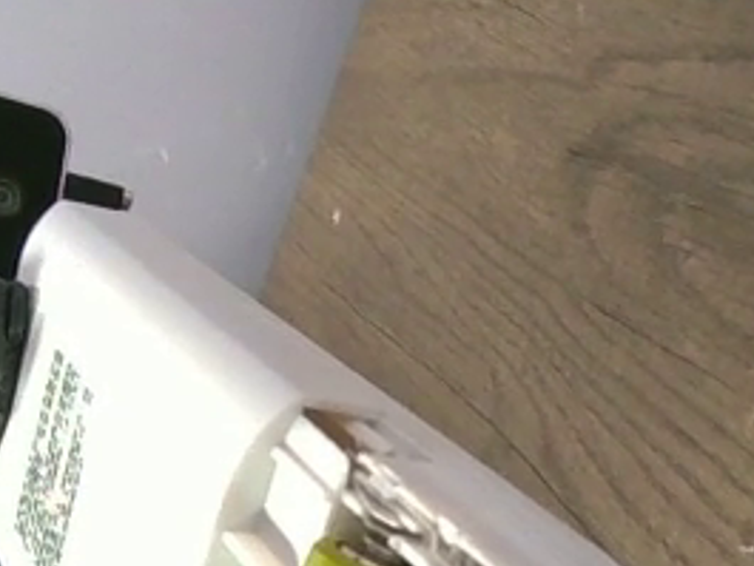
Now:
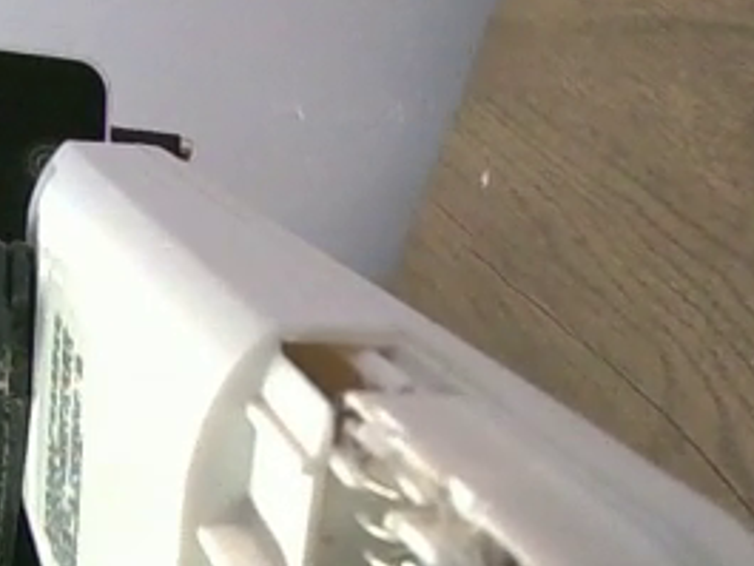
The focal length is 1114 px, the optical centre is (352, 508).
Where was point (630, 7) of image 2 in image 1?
[461, 58]
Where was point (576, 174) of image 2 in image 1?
[416, 210]
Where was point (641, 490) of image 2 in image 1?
moved
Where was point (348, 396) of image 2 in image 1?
moved
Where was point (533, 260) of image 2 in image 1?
[379, 290]
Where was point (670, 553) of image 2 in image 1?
moved
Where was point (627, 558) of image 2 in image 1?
moved
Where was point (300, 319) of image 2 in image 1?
moved
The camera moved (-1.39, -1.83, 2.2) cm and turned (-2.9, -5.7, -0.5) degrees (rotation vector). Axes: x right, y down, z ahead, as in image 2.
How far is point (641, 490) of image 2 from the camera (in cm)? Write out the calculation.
Same point in image 1: it moved, so can't triangulate
Estimated depth: about 5.3 cm
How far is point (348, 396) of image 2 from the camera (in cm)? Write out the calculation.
Same point in image 1: it moved, so can't triangulate
Estimated depth: about 6.3 cm
